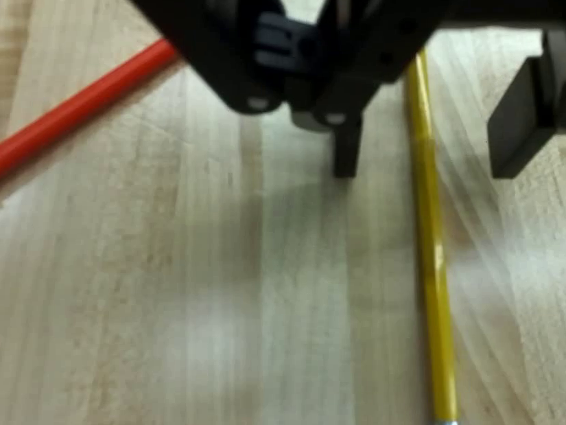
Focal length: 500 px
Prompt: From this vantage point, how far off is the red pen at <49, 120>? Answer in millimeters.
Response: 160

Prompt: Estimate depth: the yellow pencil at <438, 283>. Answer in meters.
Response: 0.145

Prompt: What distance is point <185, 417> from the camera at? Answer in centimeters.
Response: 13.8

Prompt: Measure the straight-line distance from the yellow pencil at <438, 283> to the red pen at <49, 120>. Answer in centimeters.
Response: 12.7

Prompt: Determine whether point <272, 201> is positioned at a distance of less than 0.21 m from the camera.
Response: Yes

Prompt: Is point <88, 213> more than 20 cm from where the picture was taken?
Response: No

